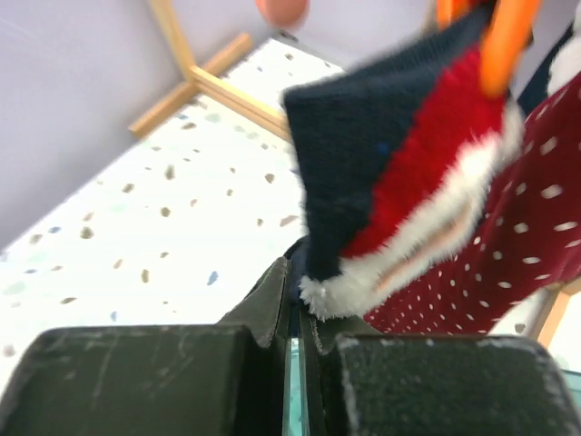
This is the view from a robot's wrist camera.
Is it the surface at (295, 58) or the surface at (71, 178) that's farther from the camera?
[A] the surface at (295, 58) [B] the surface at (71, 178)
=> A
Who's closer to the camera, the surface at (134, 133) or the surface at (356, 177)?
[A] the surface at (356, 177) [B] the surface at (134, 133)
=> A
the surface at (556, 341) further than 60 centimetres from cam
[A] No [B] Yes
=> A
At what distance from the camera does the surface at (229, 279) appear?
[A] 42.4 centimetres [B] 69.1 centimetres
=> A
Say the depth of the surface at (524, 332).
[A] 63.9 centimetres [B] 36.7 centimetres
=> B
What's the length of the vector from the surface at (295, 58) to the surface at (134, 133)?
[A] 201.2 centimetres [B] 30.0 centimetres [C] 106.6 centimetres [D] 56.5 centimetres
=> B
